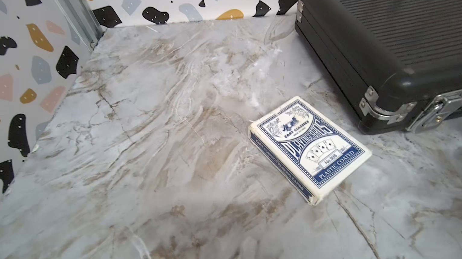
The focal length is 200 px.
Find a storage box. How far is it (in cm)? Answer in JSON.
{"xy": [315, 153], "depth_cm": 17.7}
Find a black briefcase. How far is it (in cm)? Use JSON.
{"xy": [414, 39], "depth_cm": 17.2}
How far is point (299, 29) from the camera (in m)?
0.284
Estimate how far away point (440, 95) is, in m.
0.157
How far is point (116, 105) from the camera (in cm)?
26.4
